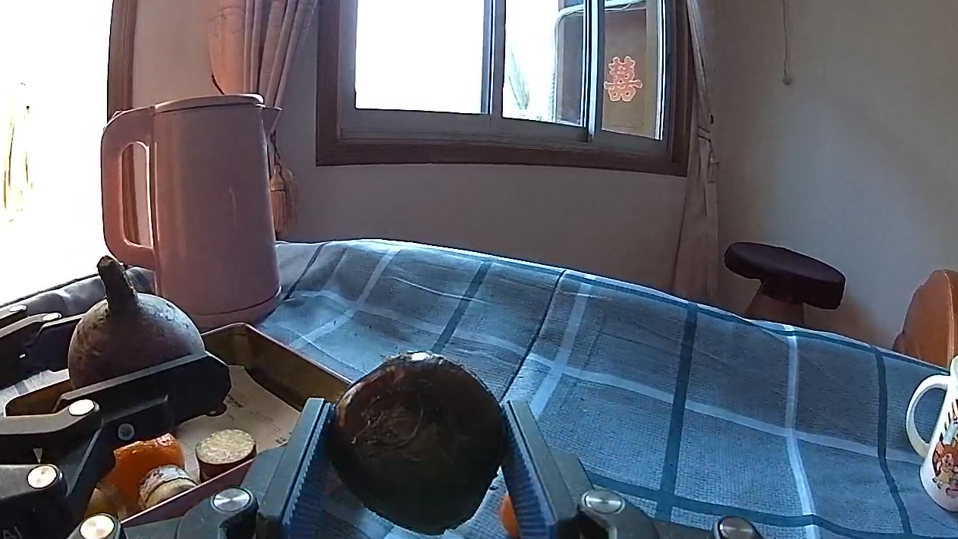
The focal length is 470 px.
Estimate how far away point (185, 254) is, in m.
0.425
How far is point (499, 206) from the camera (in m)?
1.522
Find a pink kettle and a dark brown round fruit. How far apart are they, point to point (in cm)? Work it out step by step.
Pink kettle: pixel (211, 255), depth ≈ 43.0 cm
Dark brown round fruit: pixel (417, 439), depth ≈ 10.1 cm
Gap across the image ≈ 21.1 cm
Depth gap = 43.0 - 10.1 = 32.9 cm
Distance = sqrt(gap across the image^2 + depth gap^2) = sqrt(21.1^2 + 32.9^2) = 39.1 cm
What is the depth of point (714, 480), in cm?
23.5
